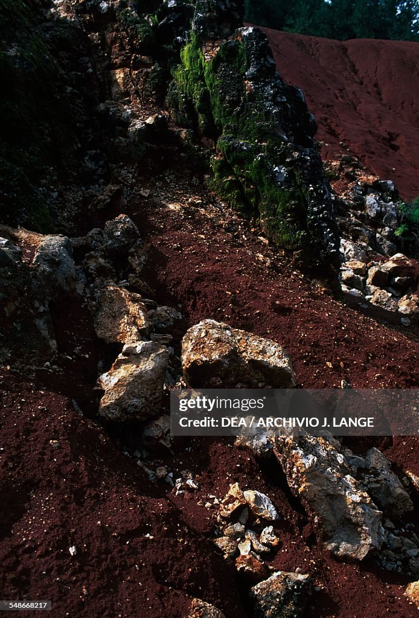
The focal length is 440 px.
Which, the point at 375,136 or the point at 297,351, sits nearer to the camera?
the point at 297,351

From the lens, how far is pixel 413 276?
10148 mm

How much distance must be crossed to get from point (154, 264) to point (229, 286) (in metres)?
1.23

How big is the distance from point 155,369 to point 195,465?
41.0 inches

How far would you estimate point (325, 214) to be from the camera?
7605 mm

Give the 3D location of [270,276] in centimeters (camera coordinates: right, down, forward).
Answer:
(100, -54, 709)

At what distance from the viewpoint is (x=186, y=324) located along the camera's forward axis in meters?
5.99

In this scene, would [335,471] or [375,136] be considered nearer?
[335,471]

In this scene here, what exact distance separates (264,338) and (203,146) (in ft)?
16.8

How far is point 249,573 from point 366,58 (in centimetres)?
3521

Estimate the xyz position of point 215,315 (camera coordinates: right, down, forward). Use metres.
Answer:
(0.08, 0.10, 6.10)

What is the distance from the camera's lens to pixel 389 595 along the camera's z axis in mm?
3613

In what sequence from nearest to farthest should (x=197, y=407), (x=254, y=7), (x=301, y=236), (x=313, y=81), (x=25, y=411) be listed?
1. (x=25, y=411)
2. (x=197, y=407)
3. (x=301, y=236)
4. (x=313, y=81)
5. (x=254, y=7)

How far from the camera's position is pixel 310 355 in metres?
5.80

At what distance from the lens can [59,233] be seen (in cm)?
691

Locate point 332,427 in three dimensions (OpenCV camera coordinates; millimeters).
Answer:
(1465, 1408, 5168)

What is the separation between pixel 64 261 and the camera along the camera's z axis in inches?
208

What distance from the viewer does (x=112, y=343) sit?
5.14m

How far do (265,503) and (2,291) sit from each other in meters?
3.40

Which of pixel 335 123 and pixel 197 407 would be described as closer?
pixel 197 407

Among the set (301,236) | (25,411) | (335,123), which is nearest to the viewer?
(25,411)

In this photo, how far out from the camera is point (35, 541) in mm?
3141

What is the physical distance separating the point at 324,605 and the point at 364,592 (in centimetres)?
37
